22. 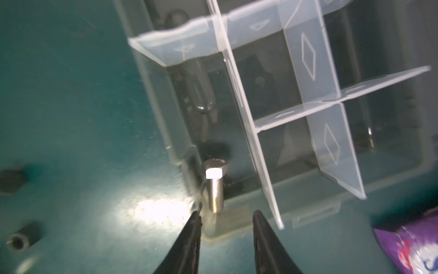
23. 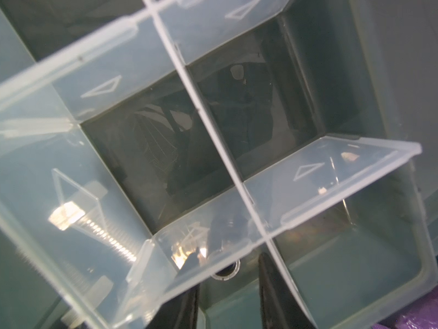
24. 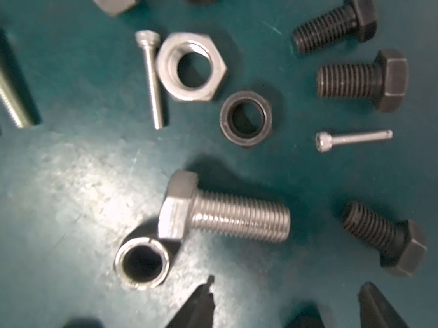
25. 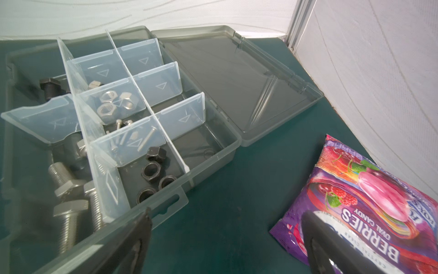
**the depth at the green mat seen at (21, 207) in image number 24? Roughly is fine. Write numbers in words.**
thirteen centimetres

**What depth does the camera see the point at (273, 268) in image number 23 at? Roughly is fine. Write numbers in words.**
eight centimetres

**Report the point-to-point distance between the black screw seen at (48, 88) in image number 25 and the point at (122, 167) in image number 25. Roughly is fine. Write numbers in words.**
eighteen centimetres

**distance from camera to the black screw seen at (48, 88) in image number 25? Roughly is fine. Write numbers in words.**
twenty-three centimetres

